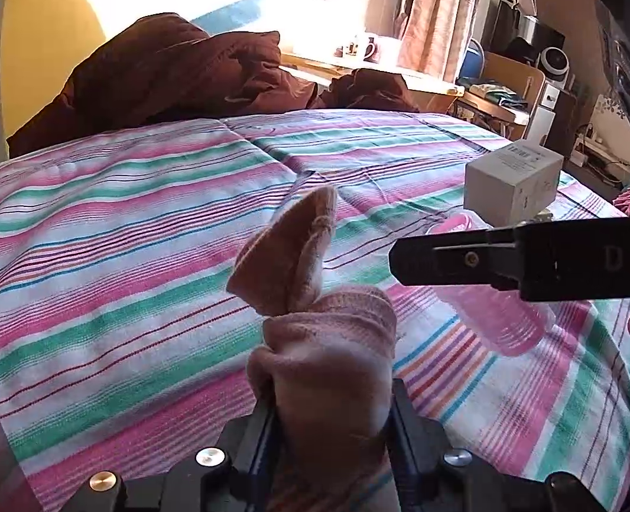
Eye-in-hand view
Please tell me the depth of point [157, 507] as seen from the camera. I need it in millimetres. Approximately 57mm.
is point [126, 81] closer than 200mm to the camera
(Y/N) N
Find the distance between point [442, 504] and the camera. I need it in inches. Its depth is about 2.3in.
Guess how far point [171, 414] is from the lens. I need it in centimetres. Somewhere near 11.4cm.
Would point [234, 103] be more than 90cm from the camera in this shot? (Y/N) N
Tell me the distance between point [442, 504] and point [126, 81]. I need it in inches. approx 18.7in
